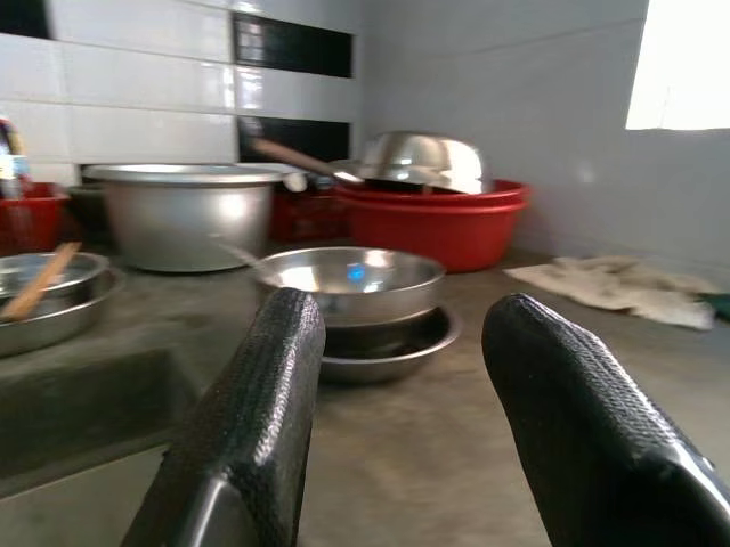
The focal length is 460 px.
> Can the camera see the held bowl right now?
no
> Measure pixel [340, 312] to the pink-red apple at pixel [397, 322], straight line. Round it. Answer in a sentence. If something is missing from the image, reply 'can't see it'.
can't see it
